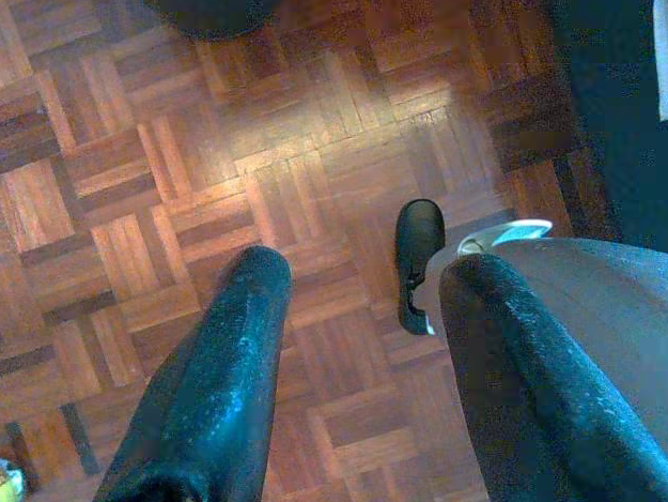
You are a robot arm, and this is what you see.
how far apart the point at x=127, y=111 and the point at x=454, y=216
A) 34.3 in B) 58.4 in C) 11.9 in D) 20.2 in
D)
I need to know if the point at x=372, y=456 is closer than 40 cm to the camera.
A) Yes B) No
B)
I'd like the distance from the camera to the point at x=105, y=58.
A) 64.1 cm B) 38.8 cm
A)
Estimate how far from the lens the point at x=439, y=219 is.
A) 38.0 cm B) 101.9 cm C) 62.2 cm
C)
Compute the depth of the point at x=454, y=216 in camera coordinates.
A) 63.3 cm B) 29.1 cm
A)
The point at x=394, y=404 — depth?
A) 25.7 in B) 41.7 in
A)
